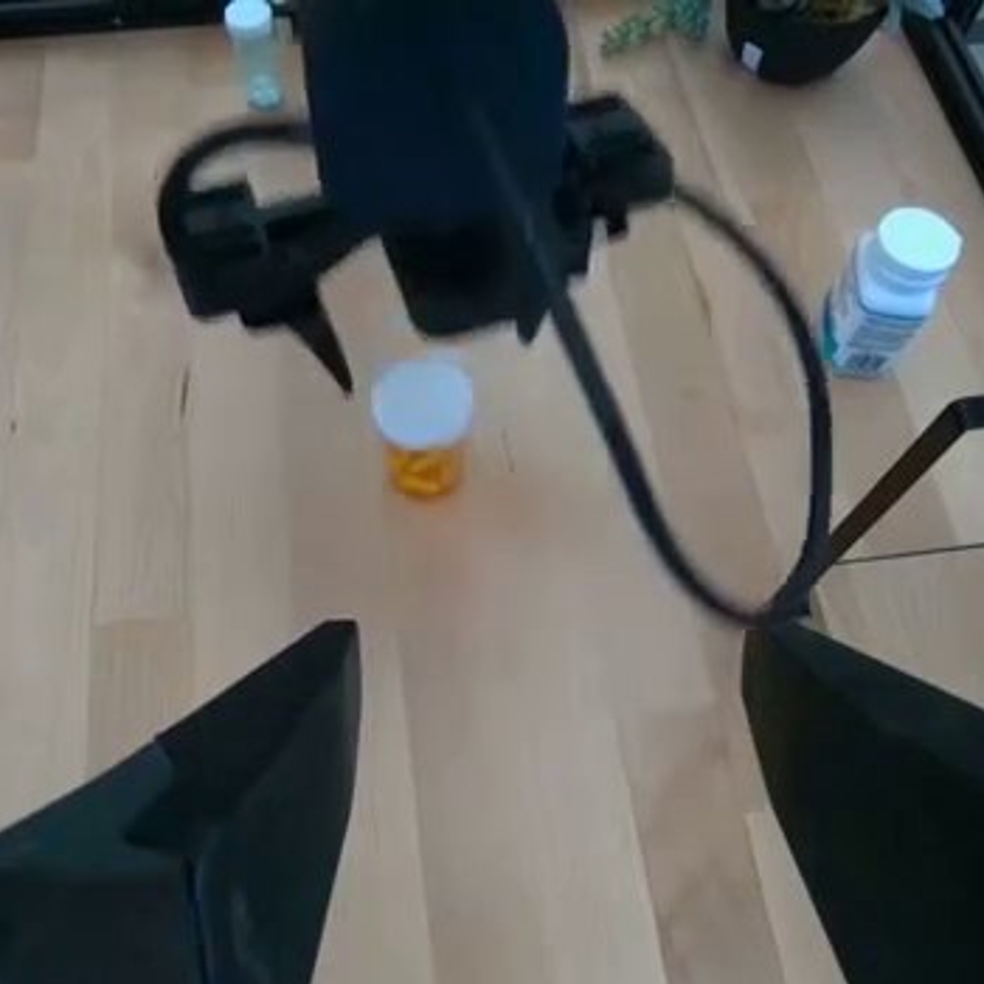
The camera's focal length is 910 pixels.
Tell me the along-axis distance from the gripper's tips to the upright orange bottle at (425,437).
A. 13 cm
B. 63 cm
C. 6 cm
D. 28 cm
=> D.
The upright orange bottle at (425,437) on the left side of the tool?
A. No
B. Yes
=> B.
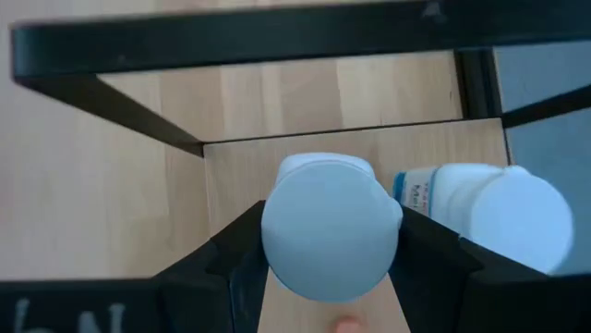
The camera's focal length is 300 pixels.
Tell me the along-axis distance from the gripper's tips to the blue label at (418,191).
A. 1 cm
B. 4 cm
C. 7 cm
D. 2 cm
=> B.
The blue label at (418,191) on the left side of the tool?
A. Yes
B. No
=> B.
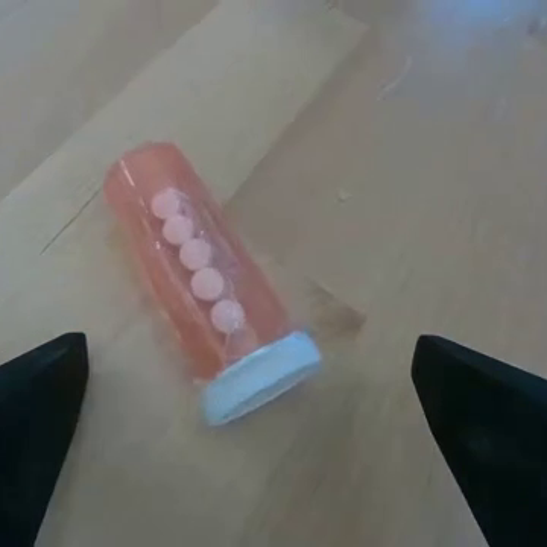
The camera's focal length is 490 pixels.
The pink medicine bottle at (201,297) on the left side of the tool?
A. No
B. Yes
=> B.
